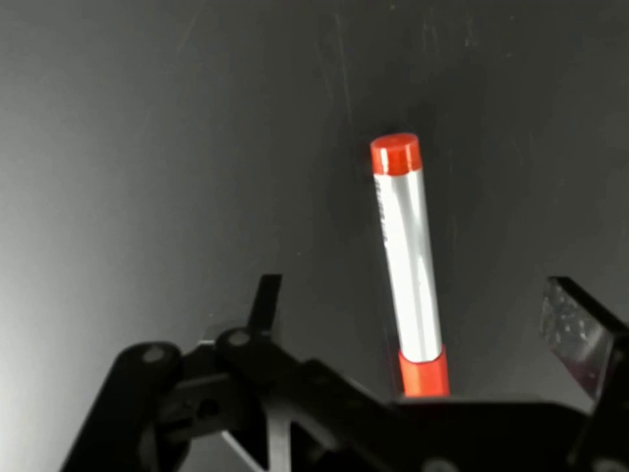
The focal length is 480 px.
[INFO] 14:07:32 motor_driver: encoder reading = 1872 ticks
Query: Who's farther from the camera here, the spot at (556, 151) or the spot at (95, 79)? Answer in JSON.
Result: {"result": "spot at (556, 151)"}
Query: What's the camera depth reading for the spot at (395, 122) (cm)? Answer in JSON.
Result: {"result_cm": 17}
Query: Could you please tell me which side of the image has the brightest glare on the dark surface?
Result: The left side
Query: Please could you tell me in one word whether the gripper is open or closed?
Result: Open
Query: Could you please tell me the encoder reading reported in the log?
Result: 1872 ticks
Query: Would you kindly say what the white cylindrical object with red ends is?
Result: A marker
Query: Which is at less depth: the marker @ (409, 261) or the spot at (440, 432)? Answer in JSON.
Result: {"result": "spot at (440, 432)"}
